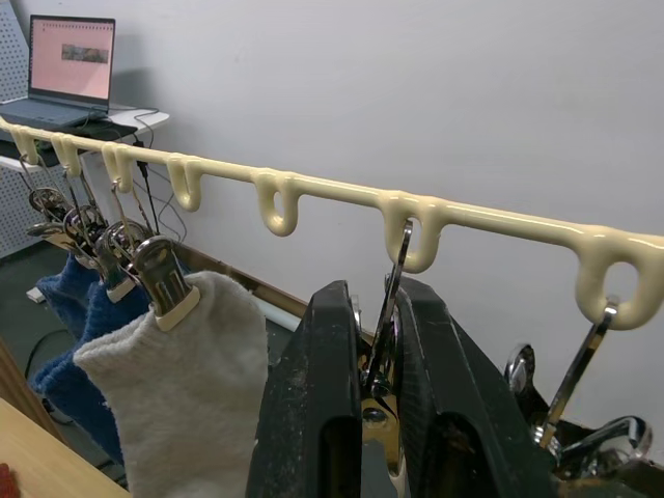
Judging from the image, how far is the point at <350, 307> from the point at <130, 132>?
[a] 71.7 centimeters [b] 109.0 centimeters
Answer:
b
What's the as-the-crow-flies distance from the point at <384, 329> to the point at <379, 413>?
[a] 1.8 centimeters [b] 3.2 centimeters
Answer:
a
What's the camera's distance to the point at <350, 307>?
[a] 5.0 centimeters [b] 8.2 centimeters
Answer:
b
distance the point at <147, 341> and the point at <573, 86>
[a] 42.1 centimeters [b] 138.2 centimeters [c] 76.3 centimeters
Answer:
c
Tell me the depth offset from the point at <495, 371> to the point at <130, 132>.
[a] 48.6 centimeters [b] 93.0 centimeters
Answer:
b
